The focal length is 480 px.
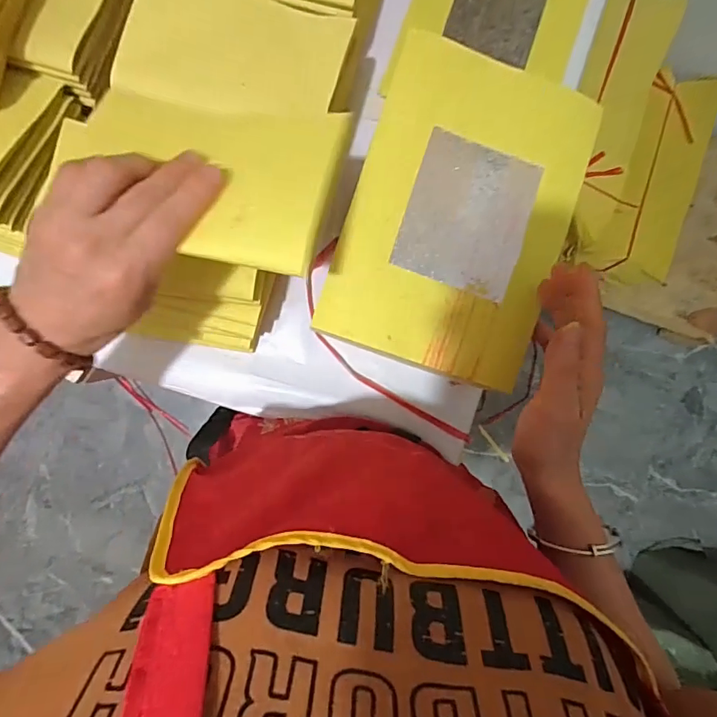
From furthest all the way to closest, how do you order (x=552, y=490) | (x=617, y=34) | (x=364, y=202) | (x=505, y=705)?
(x=617, y=34) > (x=364, y=202) > (x=552, y=490) > (x=505, y=705)

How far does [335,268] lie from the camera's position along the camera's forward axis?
341mm

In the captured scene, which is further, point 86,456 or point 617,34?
point 86,456

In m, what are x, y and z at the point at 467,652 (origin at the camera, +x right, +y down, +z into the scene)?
(0.040, 0.108, 0.175)

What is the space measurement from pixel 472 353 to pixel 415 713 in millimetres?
239

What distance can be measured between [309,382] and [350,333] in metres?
0.138

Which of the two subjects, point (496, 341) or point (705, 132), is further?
point (705, 132)

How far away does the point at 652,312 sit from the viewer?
1.316 metres

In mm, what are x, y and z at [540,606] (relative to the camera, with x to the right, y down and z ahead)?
(75, 103, 198)

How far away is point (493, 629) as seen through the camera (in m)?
0.186

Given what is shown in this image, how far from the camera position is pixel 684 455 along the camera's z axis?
1.454 m

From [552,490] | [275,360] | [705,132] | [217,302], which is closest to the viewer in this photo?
[552,490]

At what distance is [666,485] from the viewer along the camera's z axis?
4.806 ft

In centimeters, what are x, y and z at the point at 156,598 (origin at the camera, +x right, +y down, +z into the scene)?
(-7.6, 9.0, 17.9)

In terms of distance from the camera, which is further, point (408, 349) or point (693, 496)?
point (693, 496)

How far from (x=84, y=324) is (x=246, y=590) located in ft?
0.542

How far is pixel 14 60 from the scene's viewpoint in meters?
0.354

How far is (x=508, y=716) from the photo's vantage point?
0.156m

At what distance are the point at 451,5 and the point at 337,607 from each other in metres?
0.517

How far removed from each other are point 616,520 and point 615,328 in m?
0.579

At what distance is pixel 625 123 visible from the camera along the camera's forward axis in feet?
3.084

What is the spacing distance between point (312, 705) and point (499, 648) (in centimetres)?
7.3

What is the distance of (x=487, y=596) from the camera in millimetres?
198
